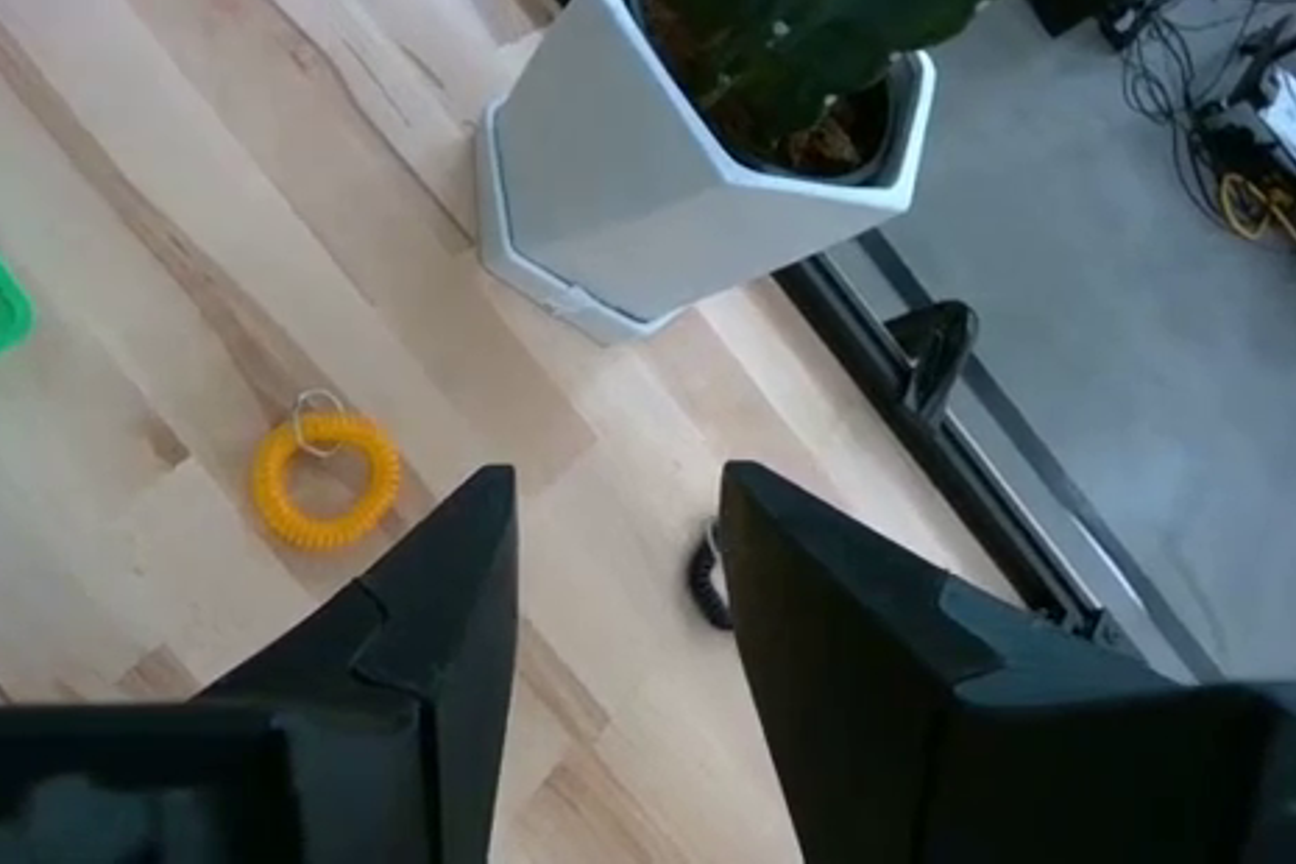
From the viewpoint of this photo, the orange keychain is 0.328 m away.
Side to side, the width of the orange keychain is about 0.050 m.
